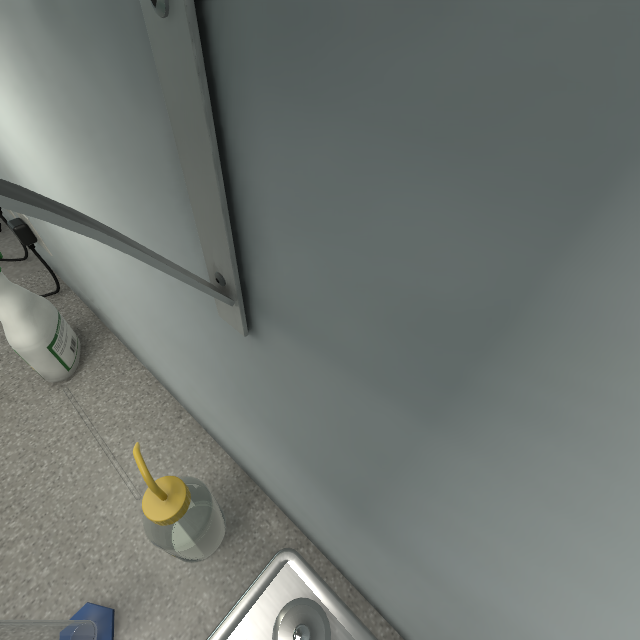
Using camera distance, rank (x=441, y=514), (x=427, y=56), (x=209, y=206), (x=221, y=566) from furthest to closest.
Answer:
1. (x=221, y=566)
2. (x=441, y=514)
3. (x=209, y=206)
4. (x=427, y=56)

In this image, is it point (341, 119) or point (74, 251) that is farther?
point (74, 251)

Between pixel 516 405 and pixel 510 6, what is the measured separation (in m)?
0.088

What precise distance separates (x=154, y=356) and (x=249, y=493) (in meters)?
0.240

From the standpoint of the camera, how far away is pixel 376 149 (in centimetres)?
8.2

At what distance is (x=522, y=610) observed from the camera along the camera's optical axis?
0.542ft

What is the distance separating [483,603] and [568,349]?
0.630 ft

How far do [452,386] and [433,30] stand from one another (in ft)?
0.297

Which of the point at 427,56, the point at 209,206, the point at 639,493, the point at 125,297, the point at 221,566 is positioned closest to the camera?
the point at 427,56

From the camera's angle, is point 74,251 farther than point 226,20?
Yes

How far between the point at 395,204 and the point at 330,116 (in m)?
0.027

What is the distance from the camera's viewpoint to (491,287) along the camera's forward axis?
8.2 centimetres

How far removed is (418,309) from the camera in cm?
10.2

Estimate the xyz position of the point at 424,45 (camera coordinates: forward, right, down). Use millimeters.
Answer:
(64, 19, -51)

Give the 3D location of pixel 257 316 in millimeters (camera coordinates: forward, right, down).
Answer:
(182, -33, -2)

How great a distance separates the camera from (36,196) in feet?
0.330

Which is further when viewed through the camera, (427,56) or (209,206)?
(209,206)

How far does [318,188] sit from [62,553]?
58.2 cm

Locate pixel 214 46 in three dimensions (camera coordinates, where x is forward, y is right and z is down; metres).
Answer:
(0.098, -0.030, -0.078)

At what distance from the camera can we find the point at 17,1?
0.165 metres

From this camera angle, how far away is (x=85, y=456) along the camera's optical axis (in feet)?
1.714

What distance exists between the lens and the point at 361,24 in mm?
69

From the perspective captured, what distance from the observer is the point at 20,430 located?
1.780 ft
